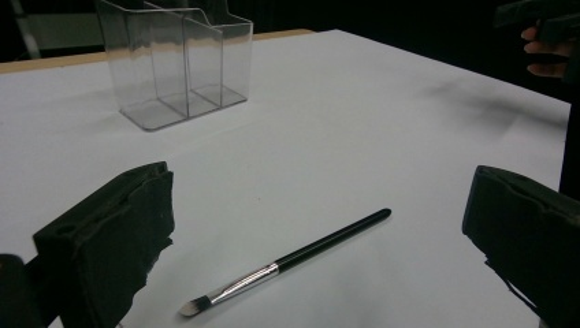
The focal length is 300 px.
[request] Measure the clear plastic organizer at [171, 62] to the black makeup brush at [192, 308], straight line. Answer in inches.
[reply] 7.9 inches.
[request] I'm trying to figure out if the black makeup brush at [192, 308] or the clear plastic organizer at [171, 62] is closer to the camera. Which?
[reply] The black makeup brush.
